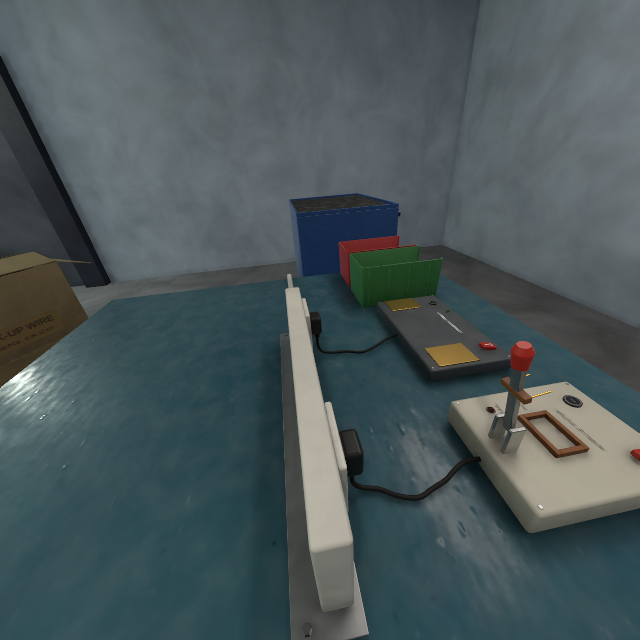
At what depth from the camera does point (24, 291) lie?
1.339 m

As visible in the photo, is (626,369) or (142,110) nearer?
(626,369)

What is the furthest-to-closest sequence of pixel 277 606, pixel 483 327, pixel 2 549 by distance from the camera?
pixel 483 327 > pixel 2 549 > pixel 277 606

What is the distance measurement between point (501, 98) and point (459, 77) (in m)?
0.710

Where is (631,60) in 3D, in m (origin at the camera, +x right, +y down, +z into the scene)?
(2.008, -1.673, 1.713)

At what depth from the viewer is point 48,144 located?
2815 millimetres

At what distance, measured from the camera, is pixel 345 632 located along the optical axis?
0.239 meters

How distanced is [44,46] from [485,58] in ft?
14.254

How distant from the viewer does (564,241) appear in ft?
7.452

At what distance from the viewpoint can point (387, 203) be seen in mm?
1275

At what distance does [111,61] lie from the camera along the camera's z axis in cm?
259.2

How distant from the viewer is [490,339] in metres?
0.556

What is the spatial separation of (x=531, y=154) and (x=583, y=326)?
166.4 cm

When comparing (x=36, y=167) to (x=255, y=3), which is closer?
(x=255, y=3)

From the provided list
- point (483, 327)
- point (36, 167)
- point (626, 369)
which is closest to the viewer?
point (483, 327)

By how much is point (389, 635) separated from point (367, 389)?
11.98 inches

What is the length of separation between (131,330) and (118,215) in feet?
11.021

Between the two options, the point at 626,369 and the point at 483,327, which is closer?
the point at 483,327

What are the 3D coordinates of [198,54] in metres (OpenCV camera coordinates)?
(-1.216, -2.657, 2.658)

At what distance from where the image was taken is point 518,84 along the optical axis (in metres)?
2.490

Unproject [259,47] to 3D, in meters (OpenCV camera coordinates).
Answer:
(-0.615, -2.769, 2.699)

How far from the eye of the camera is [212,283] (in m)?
3.262

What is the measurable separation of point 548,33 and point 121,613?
3.859 metres
